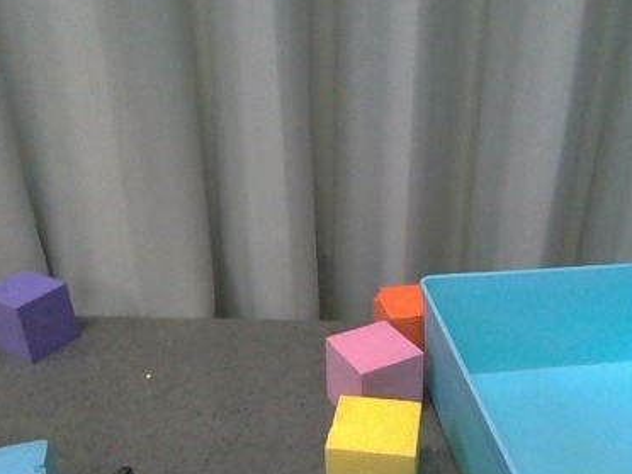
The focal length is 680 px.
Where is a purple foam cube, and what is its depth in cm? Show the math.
Position in the image: (28, 310)
Edge pixels: (12, 276), (46, 353)
Size in pixels = sqrt((46 - 12)^2 + (353 - 276)^2) = 84 px
Real size ≈ 8.2 cm
Distance from the camera = focal length * real size / size in pixels = 680 * 8.2 / 84 = 66.4 cm
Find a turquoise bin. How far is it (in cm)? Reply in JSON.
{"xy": [590, 386], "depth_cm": 59.6}
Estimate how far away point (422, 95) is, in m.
0.61
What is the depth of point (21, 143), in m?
0.64
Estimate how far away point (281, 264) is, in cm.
68.6
